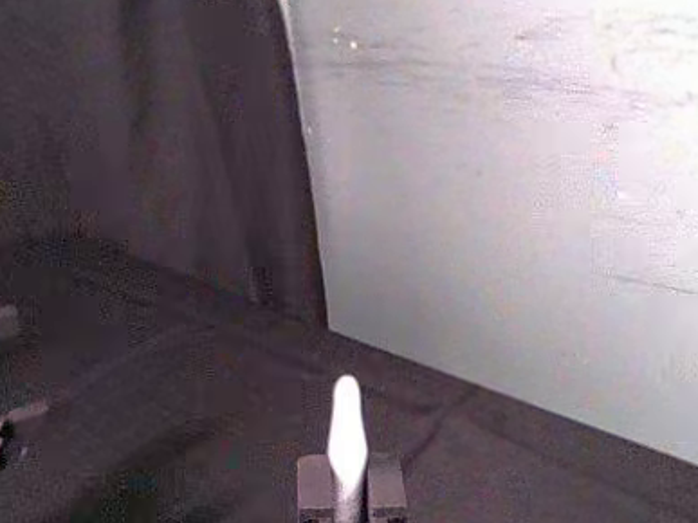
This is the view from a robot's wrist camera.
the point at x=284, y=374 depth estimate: 548 mm.
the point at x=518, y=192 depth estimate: 798 mm.
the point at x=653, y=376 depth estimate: 790 mm.
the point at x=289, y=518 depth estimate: 423 mm.
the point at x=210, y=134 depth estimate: 926 mm.
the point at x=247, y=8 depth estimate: 857 mm.
